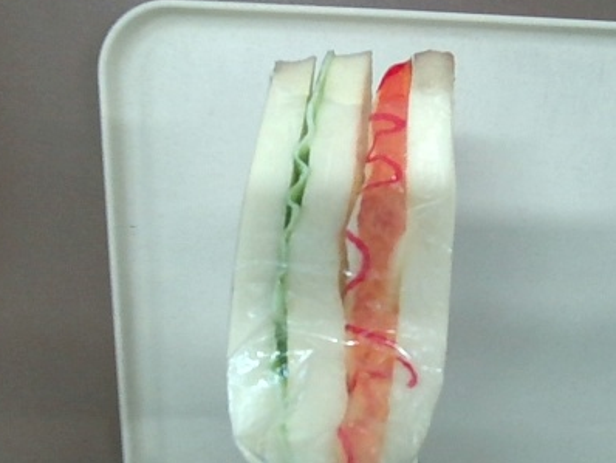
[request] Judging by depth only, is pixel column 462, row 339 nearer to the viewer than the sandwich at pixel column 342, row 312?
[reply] no
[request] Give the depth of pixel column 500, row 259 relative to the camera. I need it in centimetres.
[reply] ~29.2 centimetres
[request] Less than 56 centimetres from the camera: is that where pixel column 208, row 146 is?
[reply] yes
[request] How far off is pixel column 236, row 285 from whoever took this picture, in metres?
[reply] ~0.128 metres
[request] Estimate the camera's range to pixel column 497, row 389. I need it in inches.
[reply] ~12.0 inches
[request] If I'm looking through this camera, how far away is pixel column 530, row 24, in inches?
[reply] ~10.5 inches
